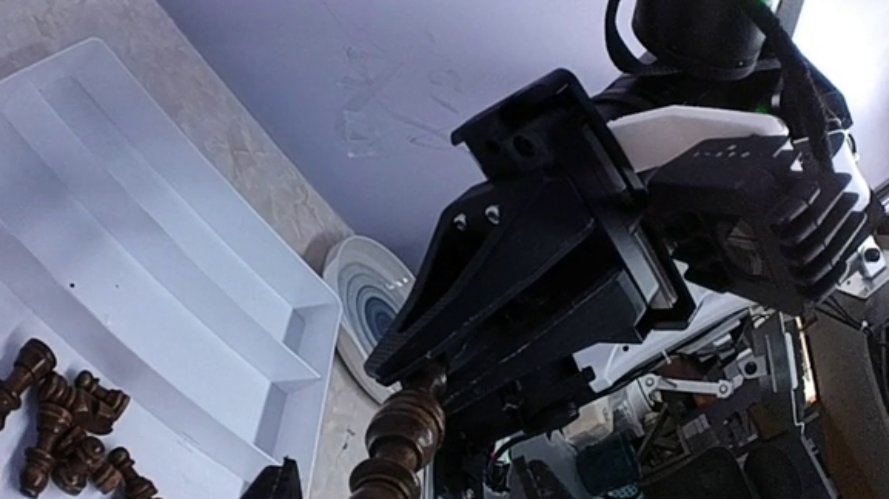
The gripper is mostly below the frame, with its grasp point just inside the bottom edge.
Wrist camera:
How much left-right adjustment before the fingers are lined up with the white tray at (73, 224)? (Unit: metres) Format: JSON Positive means right.
=> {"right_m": -0.182}
Along the viewing direction, how far away is the white tray at (73, 224)? (Unit: metres) Format: JSON
=> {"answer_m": 0.268}
